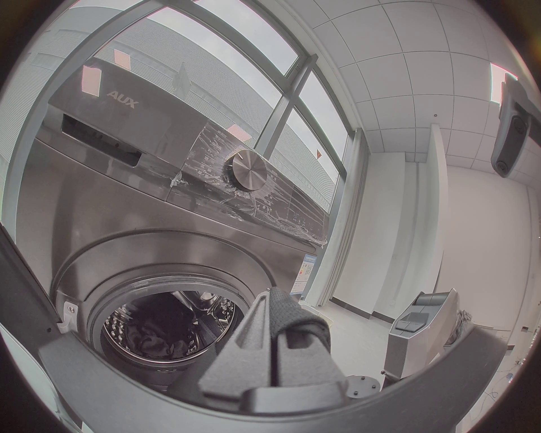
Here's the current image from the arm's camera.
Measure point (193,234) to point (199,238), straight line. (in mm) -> 10
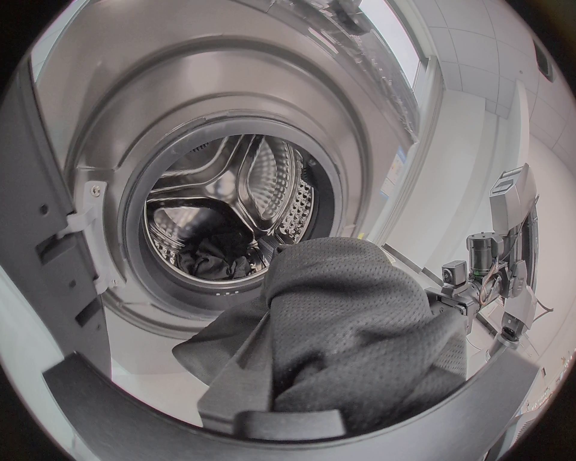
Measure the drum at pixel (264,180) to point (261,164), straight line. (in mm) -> 57
